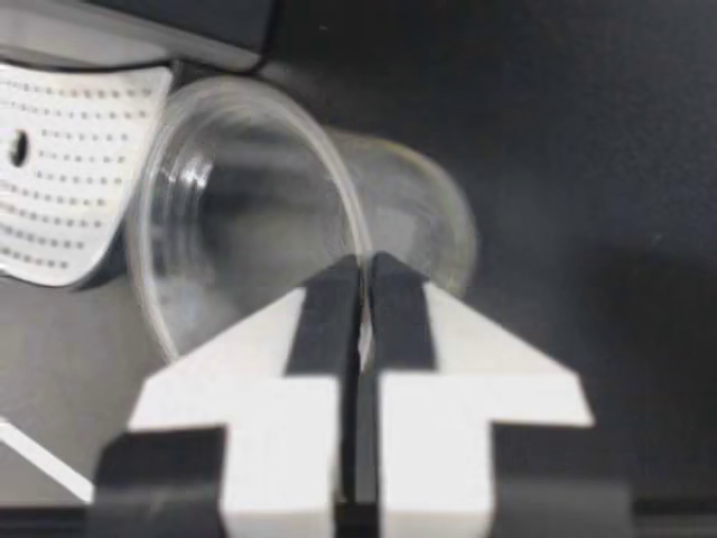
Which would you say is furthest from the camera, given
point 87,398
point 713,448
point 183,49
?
point 87,398

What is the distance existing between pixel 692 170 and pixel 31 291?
314 mm

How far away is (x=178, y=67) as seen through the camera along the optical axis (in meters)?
0.27

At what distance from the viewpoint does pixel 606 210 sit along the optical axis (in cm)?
20.6

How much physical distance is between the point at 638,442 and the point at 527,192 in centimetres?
8.0

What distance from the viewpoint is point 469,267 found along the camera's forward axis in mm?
227

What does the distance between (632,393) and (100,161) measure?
0.22 meters

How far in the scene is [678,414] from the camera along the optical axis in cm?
19.6

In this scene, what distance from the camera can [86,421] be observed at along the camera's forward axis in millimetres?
343

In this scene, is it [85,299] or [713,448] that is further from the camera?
[85,299]

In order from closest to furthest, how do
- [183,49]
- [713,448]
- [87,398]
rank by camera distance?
[713,448] → [183,49] → [87,398]

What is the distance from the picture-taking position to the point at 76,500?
0.35 m

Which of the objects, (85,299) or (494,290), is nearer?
(494,290)

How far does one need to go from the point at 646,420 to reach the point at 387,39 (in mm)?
149

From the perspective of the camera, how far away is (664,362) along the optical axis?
19.8 centimetres

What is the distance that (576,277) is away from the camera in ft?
0.69

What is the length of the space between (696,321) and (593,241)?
3.6cm

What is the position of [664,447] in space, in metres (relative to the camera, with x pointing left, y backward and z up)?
(-0.086, -0.198, -0.047)

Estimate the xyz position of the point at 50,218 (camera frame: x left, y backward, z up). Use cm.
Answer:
(13.0, -30.5, 2.6)

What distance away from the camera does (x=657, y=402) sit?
0.654 ft

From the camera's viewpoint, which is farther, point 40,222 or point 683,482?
point 40,222

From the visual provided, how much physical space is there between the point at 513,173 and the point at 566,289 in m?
0.04

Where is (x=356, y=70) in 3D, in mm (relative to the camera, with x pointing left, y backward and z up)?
(0, -254, 75)
